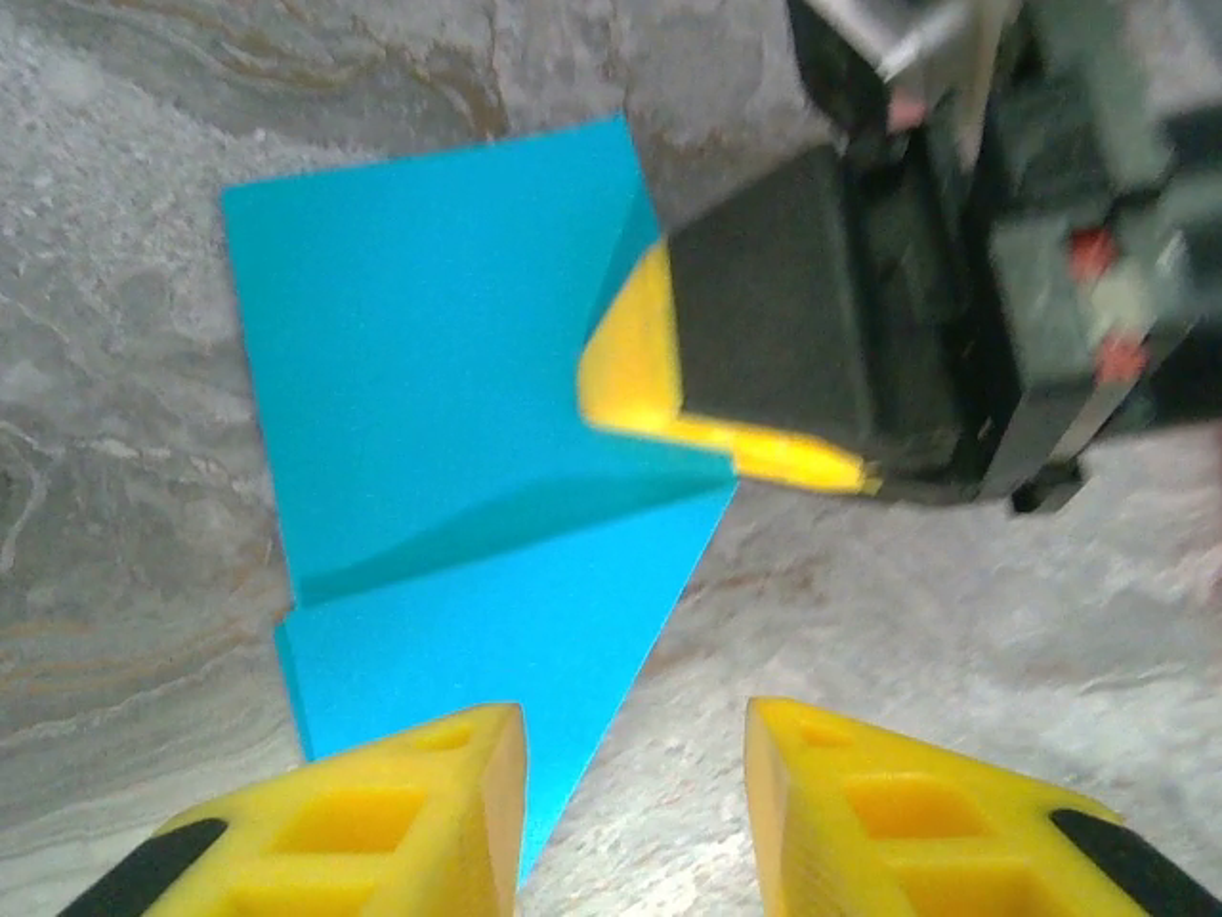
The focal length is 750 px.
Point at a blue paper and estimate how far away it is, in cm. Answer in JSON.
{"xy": [422, 297], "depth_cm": 17.6}
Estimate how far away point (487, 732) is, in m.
0.08
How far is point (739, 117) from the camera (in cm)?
24.7
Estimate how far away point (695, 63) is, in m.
0.24
